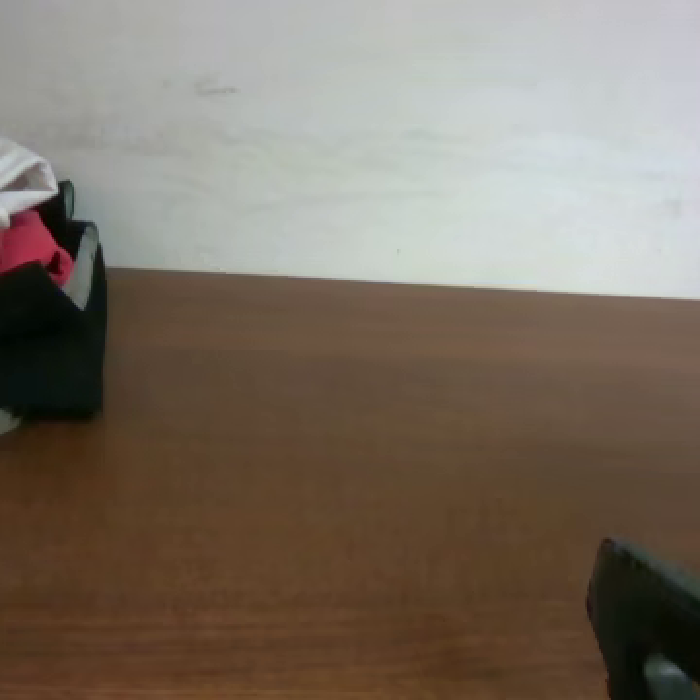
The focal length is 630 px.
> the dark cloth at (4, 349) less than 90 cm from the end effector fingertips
Yes.
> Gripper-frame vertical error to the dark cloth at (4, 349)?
Down 9.9 cm.
